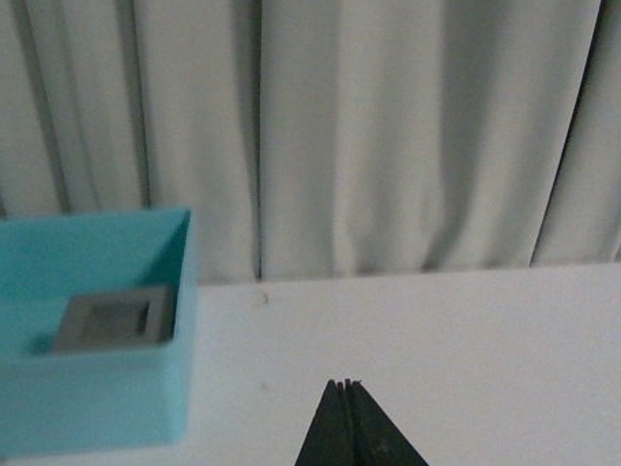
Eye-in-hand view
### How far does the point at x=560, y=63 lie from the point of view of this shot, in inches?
21.2 in

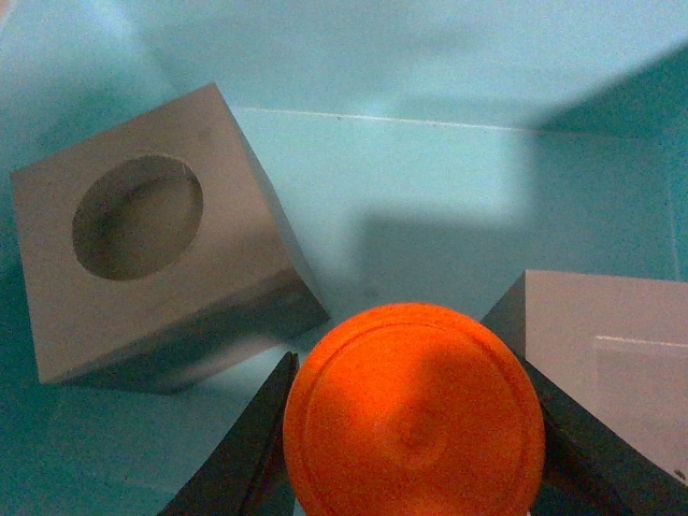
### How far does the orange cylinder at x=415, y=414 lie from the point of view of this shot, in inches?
3.1 in

